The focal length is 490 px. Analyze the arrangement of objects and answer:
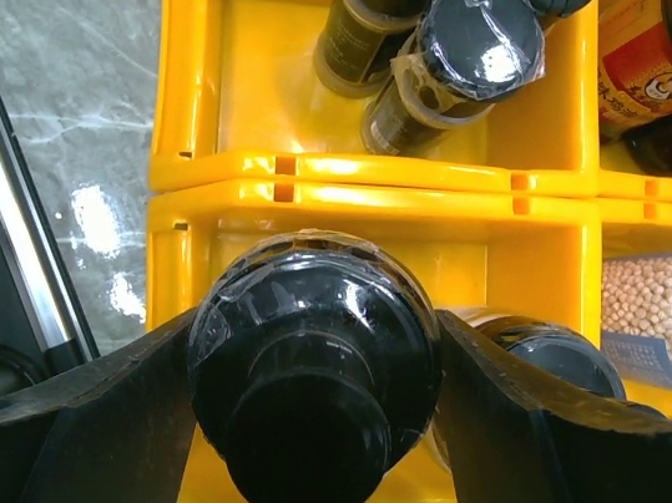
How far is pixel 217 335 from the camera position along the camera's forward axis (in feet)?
0.349

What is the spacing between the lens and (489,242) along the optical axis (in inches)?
9.72

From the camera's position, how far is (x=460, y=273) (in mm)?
260

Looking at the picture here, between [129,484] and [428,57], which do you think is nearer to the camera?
[129,484]

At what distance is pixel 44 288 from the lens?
0.739ft

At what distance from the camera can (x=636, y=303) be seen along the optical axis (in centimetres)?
19.6

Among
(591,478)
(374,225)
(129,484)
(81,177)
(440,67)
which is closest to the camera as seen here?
(591,478)

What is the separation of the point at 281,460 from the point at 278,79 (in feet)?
0.690

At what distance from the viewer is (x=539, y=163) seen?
212 mm

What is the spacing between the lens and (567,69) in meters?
0.197

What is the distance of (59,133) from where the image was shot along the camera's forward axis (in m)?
0.233

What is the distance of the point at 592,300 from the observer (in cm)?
18.7

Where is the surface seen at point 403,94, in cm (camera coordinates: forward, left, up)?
(18.3, -2.5, 5.9)

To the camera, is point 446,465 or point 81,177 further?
point 81,177

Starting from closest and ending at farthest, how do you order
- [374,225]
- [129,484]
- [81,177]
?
[129,484], [374,225], [81,177]

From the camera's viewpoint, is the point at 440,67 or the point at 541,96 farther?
the point at 541,96

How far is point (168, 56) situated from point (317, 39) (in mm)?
82

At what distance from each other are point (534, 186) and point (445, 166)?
3.6 cm

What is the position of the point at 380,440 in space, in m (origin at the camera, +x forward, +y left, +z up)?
(0.084, -0.008, -0.033)

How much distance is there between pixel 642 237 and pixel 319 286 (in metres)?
0.182

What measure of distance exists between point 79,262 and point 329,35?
15.9cm

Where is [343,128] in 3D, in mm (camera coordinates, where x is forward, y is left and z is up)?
(258, -4, 64)

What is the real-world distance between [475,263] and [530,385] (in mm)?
180
